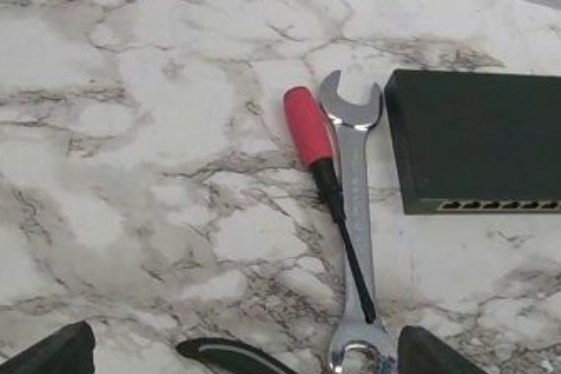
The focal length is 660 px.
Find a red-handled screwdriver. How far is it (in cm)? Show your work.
Location: (304, 112)
Opposite edges: (296, 87), (366, 321)
Size in the image = sqrt((366 - 296)**2 + (321 - 87)**2) = 244 px
Physical size ~ 16.4 cm
Depth = focal length * physical size / size in the image = 660 * 16.4 / 244 = 44.4 cm
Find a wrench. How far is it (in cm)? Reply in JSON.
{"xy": [353, 117], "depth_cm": 45.0}
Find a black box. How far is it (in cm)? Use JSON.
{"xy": [486, 142], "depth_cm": 44.0}
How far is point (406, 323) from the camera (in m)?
0.41
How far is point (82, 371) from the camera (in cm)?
14.0
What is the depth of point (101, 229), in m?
0.39
